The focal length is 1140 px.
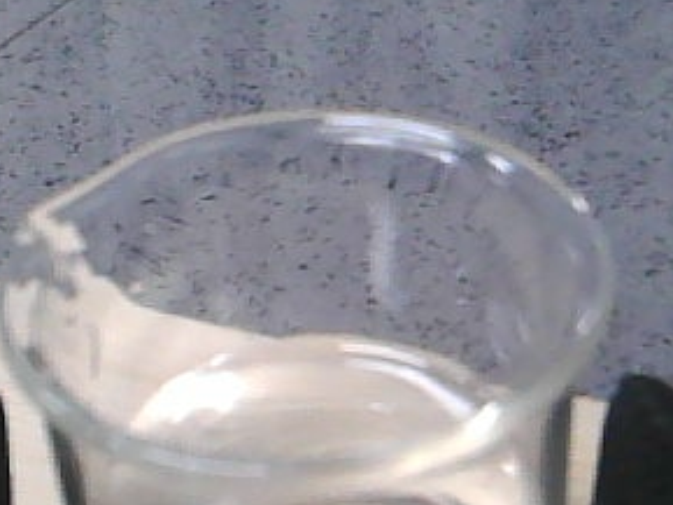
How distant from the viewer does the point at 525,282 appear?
0.218m

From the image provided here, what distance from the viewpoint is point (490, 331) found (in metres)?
0.206

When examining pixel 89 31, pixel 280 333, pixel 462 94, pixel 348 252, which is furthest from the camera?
pixel 89 31

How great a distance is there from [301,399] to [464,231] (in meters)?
0.077

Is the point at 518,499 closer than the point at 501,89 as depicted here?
Yes

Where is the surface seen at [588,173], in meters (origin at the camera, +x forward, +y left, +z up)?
(0.252, -0.056, 0.018)

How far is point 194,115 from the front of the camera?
0.283 metres

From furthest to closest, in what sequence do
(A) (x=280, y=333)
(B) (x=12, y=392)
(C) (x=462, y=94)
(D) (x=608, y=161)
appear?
(C) (x=462, y=94)
(D) (x=608, y=161)
(A) (x=280, y=333)
(B) (x=12, y=392)

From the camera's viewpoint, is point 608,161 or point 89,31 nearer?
point 608,161

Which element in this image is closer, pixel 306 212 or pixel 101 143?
pixel 306 212

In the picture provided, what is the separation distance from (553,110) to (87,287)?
6.29 inches

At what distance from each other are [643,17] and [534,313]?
0.485 feet

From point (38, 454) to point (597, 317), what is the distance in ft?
0.330

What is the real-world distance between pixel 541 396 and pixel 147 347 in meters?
0.056

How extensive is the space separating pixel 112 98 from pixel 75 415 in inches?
7.04

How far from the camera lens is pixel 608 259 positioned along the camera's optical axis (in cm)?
22.3

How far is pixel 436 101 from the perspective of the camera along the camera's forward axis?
28.4 cm

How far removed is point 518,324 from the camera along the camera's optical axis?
0.680 feet

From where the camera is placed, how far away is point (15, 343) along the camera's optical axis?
0.441 ft

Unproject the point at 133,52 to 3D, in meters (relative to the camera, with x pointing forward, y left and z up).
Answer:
(0.318, 0.057, 0.057)

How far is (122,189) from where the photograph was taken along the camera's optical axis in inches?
6.99

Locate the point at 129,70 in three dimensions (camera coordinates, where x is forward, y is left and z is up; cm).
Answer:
(30.8, 5.7, 5.0)

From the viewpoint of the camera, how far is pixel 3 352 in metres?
0.168
